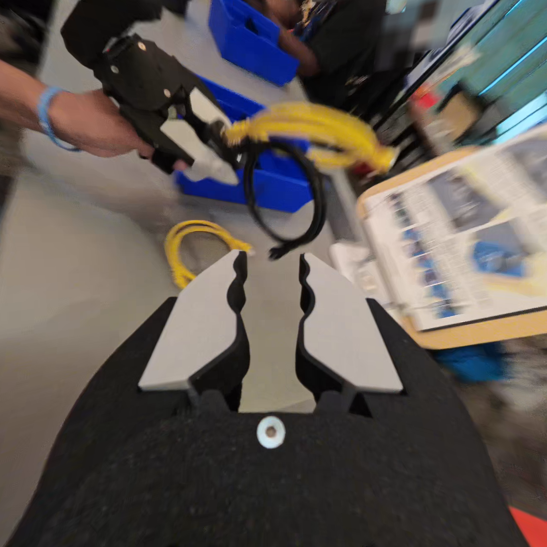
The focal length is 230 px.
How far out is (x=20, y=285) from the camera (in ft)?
0.848

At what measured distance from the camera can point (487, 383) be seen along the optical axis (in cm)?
199.2

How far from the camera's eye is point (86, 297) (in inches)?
11.21

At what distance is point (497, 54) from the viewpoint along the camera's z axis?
454.4cm

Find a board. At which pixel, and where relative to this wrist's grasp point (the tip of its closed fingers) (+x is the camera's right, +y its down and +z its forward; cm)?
(444, 251), offset (29.8, -2.8, 25.8)

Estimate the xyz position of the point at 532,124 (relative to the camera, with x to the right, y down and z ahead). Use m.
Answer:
(4.952, -2.842, 4.381)

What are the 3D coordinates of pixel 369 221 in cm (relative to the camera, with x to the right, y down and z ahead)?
(19.4, -10.6, 46.4)

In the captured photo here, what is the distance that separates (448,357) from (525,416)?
1.211 m

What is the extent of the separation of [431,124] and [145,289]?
9.871 ft

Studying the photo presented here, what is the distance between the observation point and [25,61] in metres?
1.058

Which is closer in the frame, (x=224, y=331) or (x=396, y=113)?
(x=224, y=331)

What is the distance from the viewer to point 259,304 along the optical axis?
16.00 inches

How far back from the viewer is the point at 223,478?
43mm

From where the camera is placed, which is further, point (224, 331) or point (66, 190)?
point (66, 190)

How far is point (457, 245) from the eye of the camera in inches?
15.51

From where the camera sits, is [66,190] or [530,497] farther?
[530,497]

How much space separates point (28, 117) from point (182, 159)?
0.542ft

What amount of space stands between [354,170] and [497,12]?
17.730 feet
